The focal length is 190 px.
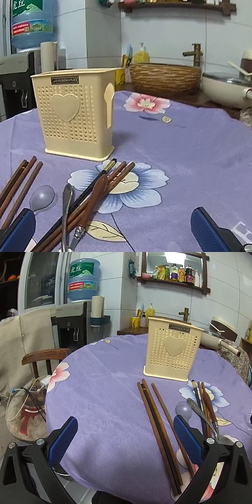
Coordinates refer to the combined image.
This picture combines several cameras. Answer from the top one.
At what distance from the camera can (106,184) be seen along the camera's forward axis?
249mm

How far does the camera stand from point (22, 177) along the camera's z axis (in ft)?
0.882

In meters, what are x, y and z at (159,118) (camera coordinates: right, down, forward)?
(0.097, -0.022, 0.549)

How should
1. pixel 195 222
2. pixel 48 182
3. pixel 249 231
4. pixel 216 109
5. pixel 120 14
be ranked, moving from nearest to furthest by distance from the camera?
pixel 195 222, pixel 249 231, pixel 48 182, pixel 216 109, pixel 120 14

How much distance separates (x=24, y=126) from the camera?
0.502 meters

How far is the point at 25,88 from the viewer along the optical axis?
913 millimetres

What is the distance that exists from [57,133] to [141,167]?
0.544 feet

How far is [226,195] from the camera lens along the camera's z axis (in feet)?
0.759

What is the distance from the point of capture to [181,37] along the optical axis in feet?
3.700

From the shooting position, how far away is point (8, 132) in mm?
459

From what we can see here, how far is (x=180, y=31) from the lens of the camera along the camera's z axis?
3.664ft

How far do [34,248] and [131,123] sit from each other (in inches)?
15.80

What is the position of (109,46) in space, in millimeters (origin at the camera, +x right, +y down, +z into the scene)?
(-99, -531, 1194)

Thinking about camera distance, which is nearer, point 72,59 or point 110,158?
point 110,158

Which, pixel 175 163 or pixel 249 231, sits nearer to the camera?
pixel 249 231

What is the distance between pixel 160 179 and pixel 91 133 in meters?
0.135

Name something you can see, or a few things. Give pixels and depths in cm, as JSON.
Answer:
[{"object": "cream utensil holder", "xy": [75, 111], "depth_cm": 30.9}]

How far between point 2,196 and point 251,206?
354 millimetres
